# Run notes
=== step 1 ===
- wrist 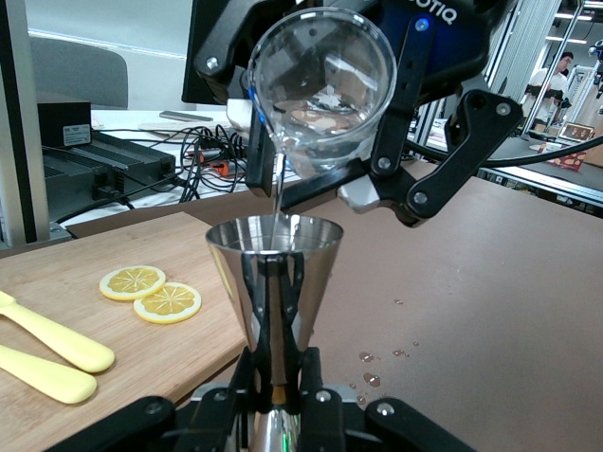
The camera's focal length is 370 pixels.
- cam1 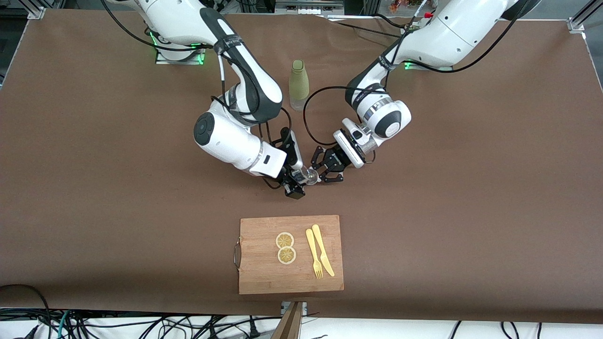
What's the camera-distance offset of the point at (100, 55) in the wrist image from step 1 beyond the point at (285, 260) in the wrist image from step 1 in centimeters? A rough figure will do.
165 centimetres
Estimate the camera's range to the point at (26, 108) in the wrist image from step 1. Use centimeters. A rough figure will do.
35 centimetres
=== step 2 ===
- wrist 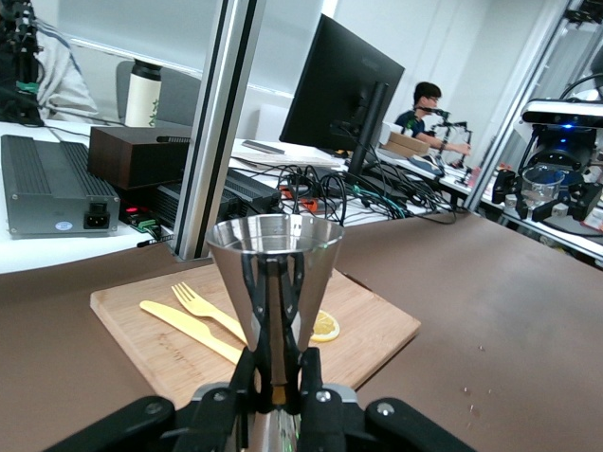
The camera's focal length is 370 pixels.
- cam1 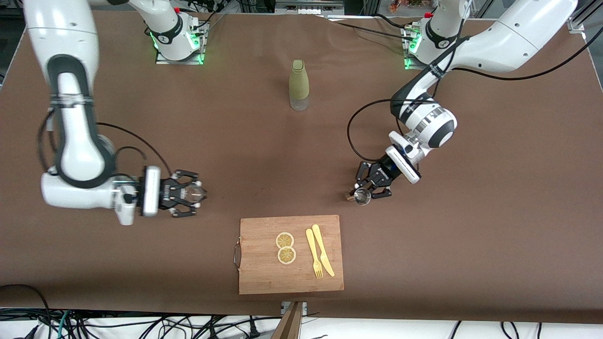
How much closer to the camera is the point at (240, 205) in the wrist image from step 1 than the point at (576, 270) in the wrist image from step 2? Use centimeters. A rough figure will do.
48 centimetres
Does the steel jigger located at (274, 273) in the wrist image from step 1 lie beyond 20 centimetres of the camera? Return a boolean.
false
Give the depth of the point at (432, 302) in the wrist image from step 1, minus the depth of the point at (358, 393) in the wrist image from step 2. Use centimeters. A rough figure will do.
10 centimetres
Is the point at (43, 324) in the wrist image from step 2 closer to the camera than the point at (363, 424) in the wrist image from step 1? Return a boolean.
false
